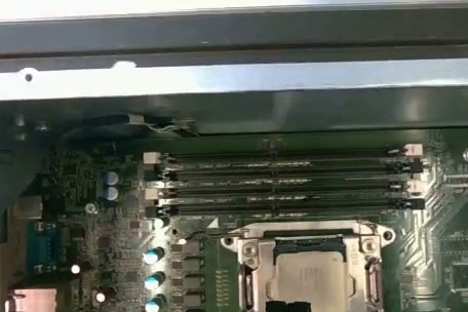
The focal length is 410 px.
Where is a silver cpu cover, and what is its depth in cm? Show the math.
Pixel: (320, 263)
Endpoints: (239, 286), (381, 283)
Span in the image = √((381 − 239)² + (286 − 283)²) = 142 px
Actual span ≈ 8.2 cm
Depth = focal length × actual span / span in the image = 410 × 8.2 / 142 = 23.7 cm
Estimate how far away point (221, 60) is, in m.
0.10
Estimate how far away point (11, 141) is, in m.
0.18
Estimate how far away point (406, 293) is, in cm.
24.0
